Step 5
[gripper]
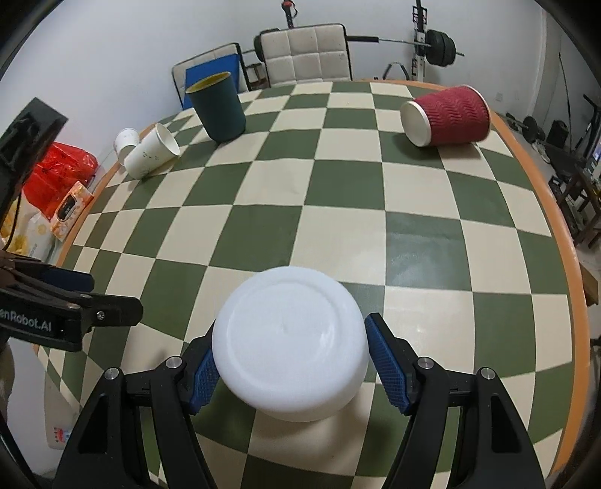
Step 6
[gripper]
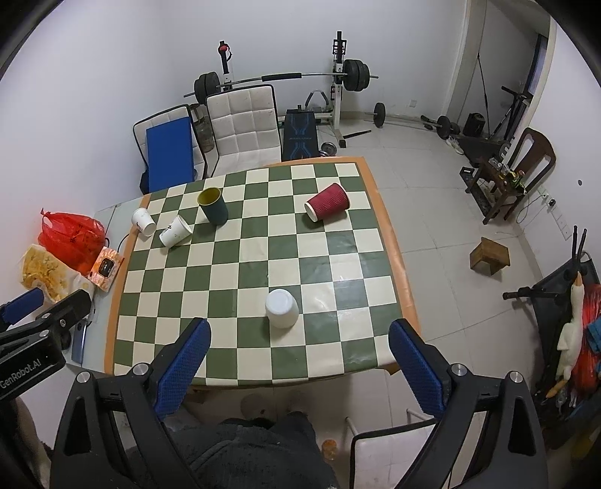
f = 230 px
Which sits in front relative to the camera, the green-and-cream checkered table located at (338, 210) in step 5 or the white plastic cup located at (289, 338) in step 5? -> white plastic cup
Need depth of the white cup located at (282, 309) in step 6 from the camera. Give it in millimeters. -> 491
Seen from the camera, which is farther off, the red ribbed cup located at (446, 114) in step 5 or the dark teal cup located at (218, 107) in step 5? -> dark teal cup
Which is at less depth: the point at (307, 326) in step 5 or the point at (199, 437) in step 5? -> point at (307, 326) in step 5
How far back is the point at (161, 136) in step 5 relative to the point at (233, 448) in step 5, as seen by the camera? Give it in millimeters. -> 215
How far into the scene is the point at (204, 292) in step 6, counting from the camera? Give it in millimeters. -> 617
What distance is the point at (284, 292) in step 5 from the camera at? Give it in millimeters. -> 105
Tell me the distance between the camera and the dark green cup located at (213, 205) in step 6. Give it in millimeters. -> 638
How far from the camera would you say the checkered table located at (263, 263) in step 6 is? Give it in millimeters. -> 652
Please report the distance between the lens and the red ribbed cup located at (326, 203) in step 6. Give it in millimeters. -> 654
